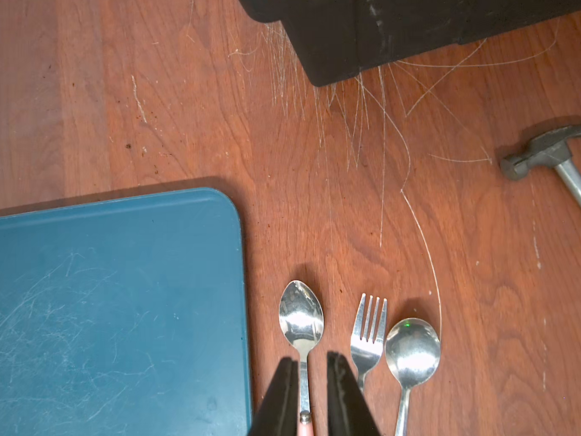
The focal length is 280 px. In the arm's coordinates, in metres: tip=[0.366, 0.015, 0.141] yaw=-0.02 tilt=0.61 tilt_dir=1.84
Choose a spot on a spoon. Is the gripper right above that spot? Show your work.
Spoon: pixel (411, 342)
Where the gripper would land: (351, 304)
Gap right in the picture ≈ 0.042 m
Gap up in the picture ≈ -0.018 m
Picture right, in the arm's axes = (cos(yaw), sin(yaw)) = (cos(-0.02), sin(-0.02)) = (1.000, -0.020)
Picture up, in the arm's axes = (-sin(yaw), cos(yaw)) = (0.020, 1.000)
Move = gap right × picture right + gap up × picture up = 0.042 × (1.000, -0.020) + (-0.018) × (0.020, 1.000) = (0.042, -0.019) m
Goal = tip + move = (0.366, 0.015) + (0.042, -0.019) = (0.408, -0.004) m
Distance to move = √(0.042² + (-0.019)²) = 0.046 m
Lined up (within 0.02 m)? 0.046 ≥ 0.02, so no
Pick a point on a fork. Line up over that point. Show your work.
Fork: pixel (366, 340)
Where the gripper would land: (351, 304)
Gap right in the picture ≈ 0.011 m
Gap up in the picture ≈ -0.024 m
Picture right, in the arm's axes = (cos(yaw), sin(yaw)) = (cos(-0.02), sin(-0.02)) = (1.000, -0.020)
Picture up, in the arm's axes = (-sin(yaw), cos(yaw)) = (0.020, 1.000)
Move = gap right × picture right + gap up × picture up = 0.011 × (1.000, -0.020) + (-0.024) × (0.020, 1.000) = (0.011, -0.024) m
Goal = tip + move = (0.366, 0.015) + (0.011, -0.024) = (0.377, -0.009) m
Distance to move = √(0.011² + (-0.024)²) = 0.026 m
Lined up to begin with (within 0.02 m)? 0.026 ≥ 0.02, so no
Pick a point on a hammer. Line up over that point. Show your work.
Hammer: pixel (546, 152)
Where the gripper would land: (351, 304)
Gap right in the picture ≈ 0.130 m
Gap up in the picture ≈ 0.099 m
Picture right, in the arm's axes = (cos(yaw), sin(yaw)) = (cos(-0.02), sin(-0.02)) = (1.000, -0.020)
Picture up, in the arm's axes = (-sin(yaw), cos(yaw)) = (0.020, 1.000)
Move = gap right × picture right + gap up × picture up = 0.130 × (1.000, -0.020) + 0.099 × (0.020, 1.000) = (0.132, 0.096) m
Goal = tip + move = (0.366, 0.015) + (0.132, 0.096) = (0.498, 0.111) m
Distance to move = √(0.132² + 0.096²) = 0.163 m
Lined up to begin with (within 0.02 m)? 0.163 ≥ 0.02, so no
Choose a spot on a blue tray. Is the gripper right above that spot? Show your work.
Blue tray: pixel (87, 365)
Where the gripper would land: (351, 304)
Gap right in the picture ≈ -0.241 m
Gap up in the picture ≈ -0.062 m
Picture right, in the arm's axes = (cos(yaw), sin(yaw)) = (cos(-0.02), sin(-0.02)) = (1.000, -0.020)
Picture up, in the arm's axes = (-sin(yaw), cos(yaw)) = (0.020, 1.000)
Move = gap right × picture right + gap up × picture up = -0.241 × (1.000, -0.020) + (-0.062) × (0.020, 1.000) = (-0.242, -0.057) m
Goal = tip + move = (0.366, 0.015) + (-0.242, -0.057) = (0.124, -0.042) m
Distance to move = √((-0.242)² + (-0.057)²) = 0.249 m
Lined up (within 0.02 m)? 0.249 ≥ 0.02, so no
